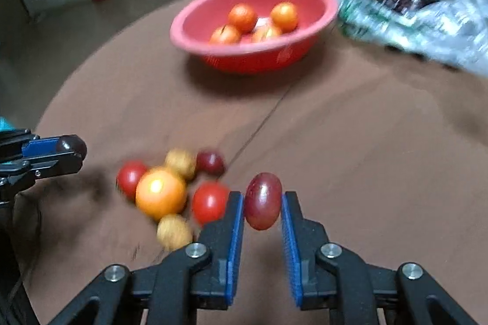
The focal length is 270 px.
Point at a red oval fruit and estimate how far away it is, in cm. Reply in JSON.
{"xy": [264, 206], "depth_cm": 11.9}
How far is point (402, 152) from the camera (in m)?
0.202
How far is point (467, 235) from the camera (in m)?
0.145
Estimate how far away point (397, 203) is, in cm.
17.6
